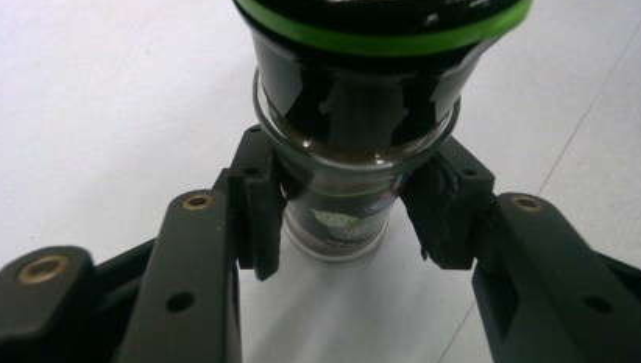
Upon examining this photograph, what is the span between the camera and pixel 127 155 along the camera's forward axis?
15.0 centimetres

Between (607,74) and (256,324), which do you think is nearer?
(256,324)

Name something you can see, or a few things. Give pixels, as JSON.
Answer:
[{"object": "small glass jar", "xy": [345, 206]}]

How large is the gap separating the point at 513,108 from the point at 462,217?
12.4 centimetres

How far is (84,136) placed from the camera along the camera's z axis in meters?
0.15

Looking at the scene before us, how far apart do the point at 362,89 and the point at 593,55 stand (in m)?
0.21

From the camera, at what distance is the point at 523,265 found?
0.05 m

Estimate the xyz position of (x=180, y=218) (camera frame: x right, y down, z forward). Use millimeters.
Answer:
(-24, 6, 57)

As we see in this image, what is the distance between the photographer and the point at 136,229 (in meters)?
0.14

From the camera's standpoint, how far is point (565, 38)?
186 mm

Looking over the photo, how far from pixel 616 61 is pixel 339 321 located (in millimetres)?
197

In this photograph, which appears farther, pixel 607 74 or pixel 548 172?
pixel 607 74

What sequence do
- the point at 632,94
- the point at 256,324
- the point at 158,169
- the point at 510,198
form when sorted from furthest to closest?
1. the point at 632,94
2. the point at 158,169
3. the point at 256,324
4. the point at 510,198

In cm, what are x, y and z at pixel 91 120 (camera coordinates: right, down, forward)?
(-10.7, -2.9, 15.8)

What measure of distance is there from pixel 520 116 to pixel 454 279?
8.9 centimetres

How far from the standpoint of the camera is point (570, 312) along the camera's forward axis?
0.04m

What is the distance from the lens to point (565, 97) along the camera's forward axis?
167mm

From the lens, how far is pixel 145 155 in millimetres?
150
